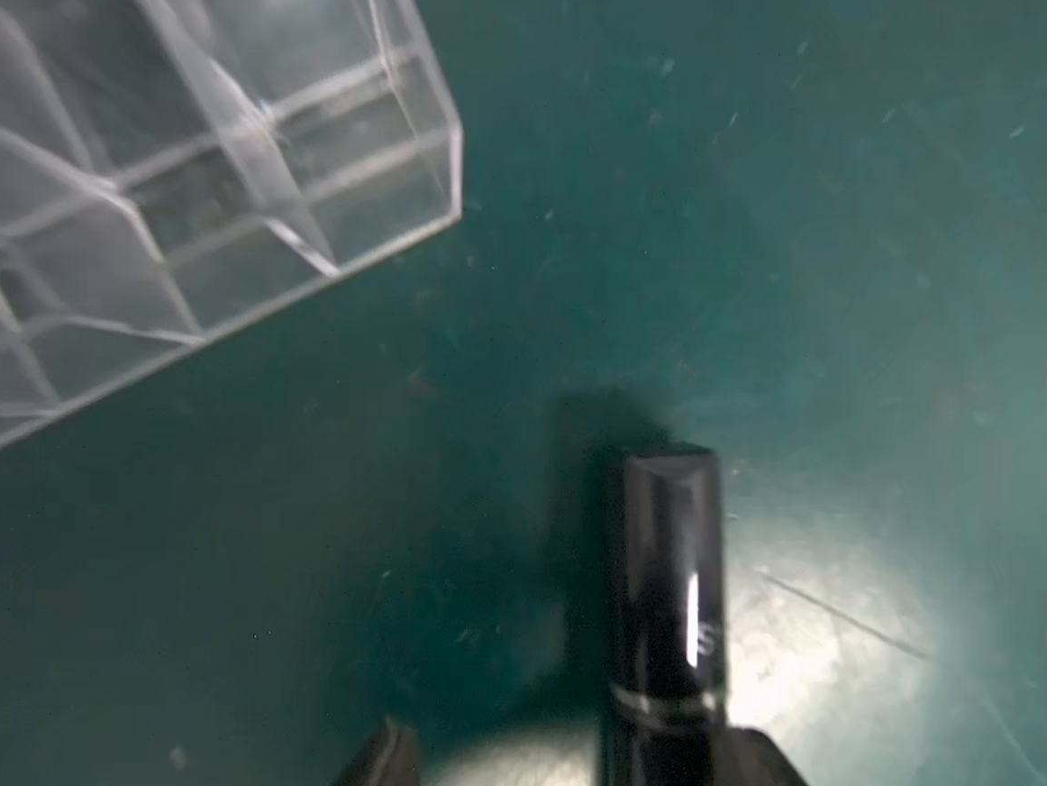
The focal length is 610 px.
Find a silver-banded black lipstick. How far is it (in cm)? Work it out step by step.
Position in the image: (666, 624)
Edges: (610, 699), (724, 699)
Apparent size = 724 - 610 = 114 px
Physical size: about 1.8 cm
Distance = focal length * physical size / apparent size = 610 * 1.8 / 114 = 9.6 cm
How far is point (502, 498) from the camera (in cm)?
10.6
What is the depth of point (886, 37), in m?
0.113
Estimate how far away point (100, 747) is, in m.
0.097
